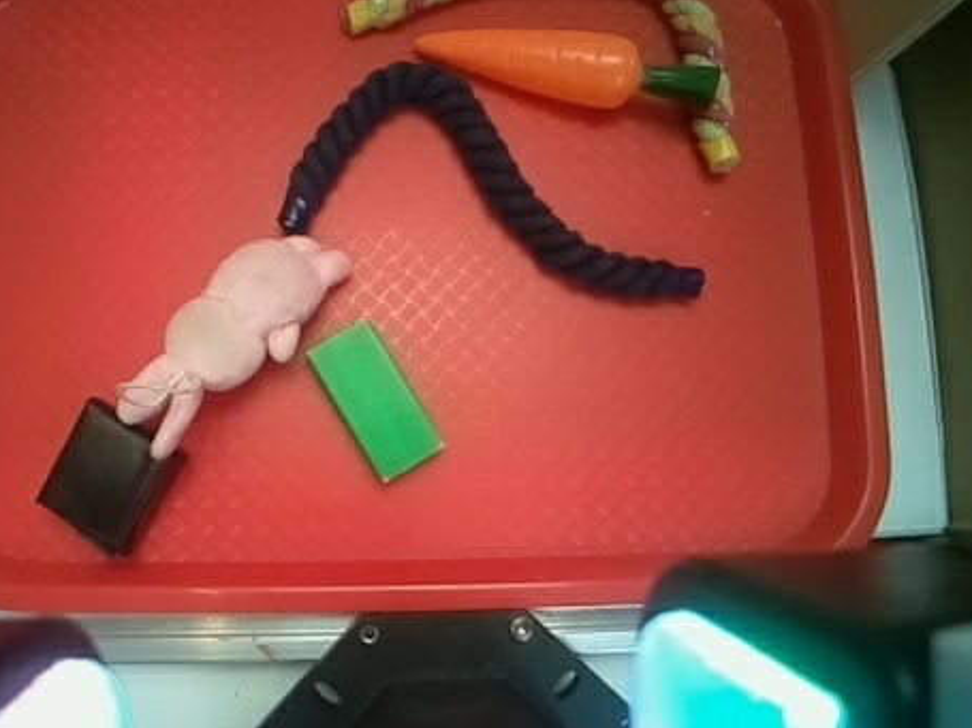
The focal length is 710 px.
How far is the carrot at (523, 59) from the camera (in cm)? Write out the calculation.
Actual size ≈ 12.4 cm
Endpoints: (415, 46), (716, 84)
Apparent size = √((716 - 415)² + (84 - 46)²) = 303 px
Distance from the camera = focal length × actual size / apparent size = 710 × 12.4 / 303 = 29.1 cm
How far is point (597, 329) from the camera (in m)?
0.292
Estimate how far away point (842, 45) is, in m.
0.293
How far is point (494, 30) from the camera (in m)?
0.288
